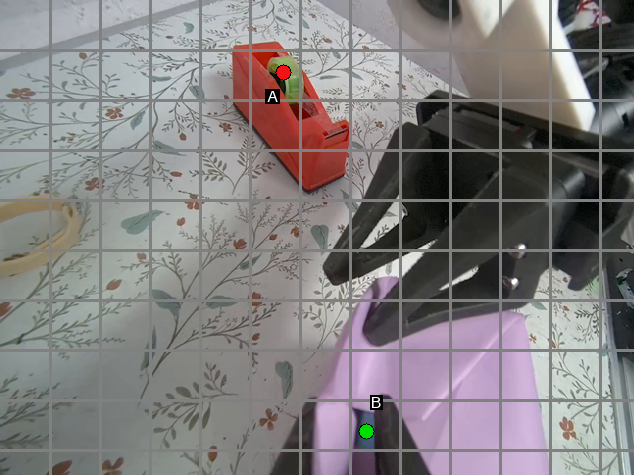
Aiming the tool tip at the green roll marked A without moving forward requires 6.5cm left and 11.0cm up.
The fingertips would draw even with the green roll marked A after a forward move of 27.4cm.
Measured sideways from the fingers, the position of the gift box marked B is 0.5cm right.
